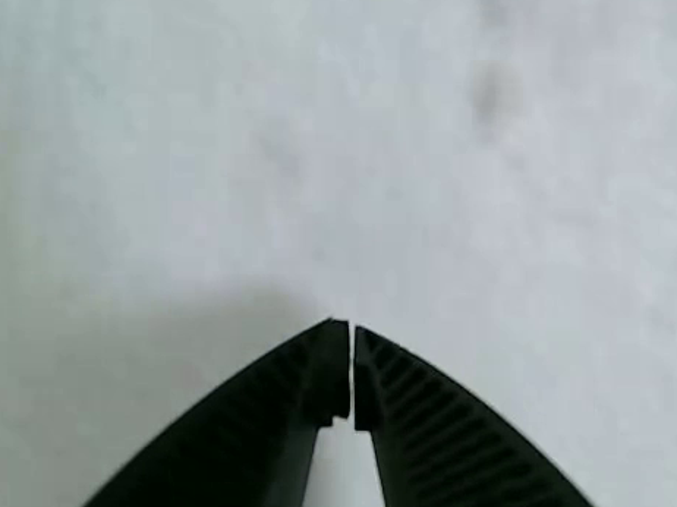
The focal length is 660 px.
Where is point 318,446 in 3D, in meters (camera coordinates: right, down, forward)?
(-0.004, 0.039, 0.137)

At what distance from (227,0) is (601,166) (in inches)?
3.61

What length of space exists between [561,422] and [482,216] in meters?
0.046

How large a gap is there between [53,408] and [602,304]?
0.385ft

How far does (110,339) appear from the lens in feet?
0.474

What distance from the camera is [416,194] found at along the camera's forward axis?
0.469ft

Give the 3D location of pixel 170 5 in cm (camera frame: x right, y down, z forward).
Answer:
(-3.8, -5.7, 15.4)

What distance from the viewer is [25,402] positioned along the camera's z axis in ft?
0.474

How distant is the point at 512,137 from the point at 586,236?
0.027 meters

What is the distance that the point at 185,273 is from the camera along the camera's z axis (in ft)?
0.476

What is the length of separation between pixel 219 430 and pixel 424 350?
5.4 centimetres

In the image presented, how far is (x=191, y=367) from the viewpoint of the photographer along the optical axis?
142mm

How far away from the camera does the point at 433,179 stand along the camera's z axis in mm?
143

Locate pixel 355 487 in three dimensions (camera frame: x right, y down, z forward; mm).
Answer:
(3, 48, 135)

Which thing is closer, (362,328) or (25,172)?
(362,328)

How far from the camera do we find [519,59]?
0.145 meters

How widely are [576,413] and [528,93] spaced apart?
6.9 cm

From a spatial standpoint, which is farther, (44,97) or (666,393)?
(44,97)

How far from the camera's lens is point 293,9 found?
0.497ft

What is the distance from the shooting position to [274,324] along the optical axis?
0.142 metres

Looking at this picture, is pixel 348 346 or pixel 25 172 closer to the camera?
pixel 348 346
